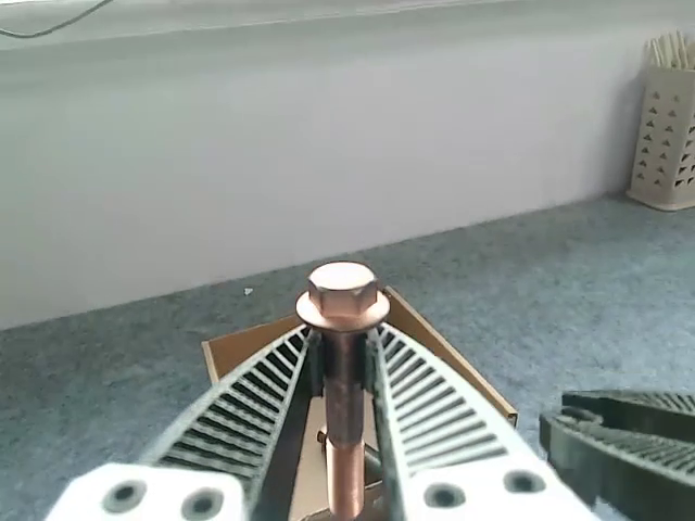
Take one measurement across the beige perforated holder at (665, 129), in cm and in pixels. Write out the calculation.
Physical size ≈ 16.7 cm
Edge pixels: (661, 67), (661, 208)
Size in the image = 208 − 67 = 141 px
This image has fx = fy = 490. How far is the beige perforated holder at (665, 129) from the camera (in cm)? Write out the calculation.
Distance from the camera = focal length × physical size ÷ size in the image = 490 × 16.7 ÷ 141 = 58.0 cm
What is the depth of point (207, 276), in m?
0.518
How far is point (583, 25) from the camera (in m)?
0.531
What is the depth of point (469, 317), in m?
0.441
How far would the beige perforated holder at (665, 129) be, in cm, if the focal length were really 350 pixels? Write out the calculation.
Distance from the camera = focal length × physical size ÷ size in the image = 350 × 16.7 ÷ 141 = 41.5 cm
